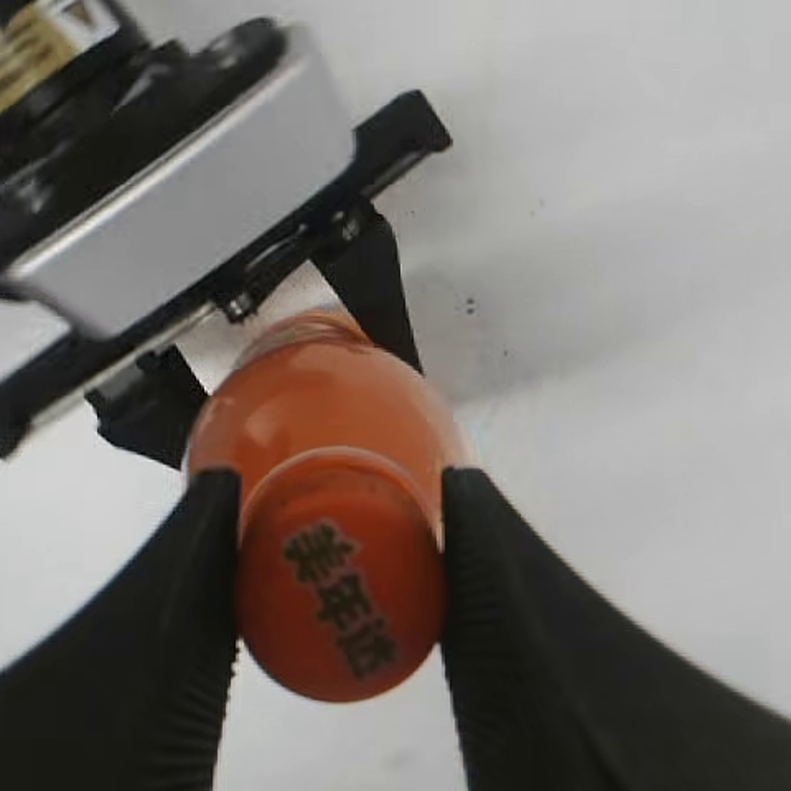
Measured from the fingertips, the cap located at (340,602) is 1.4 centimetres away.
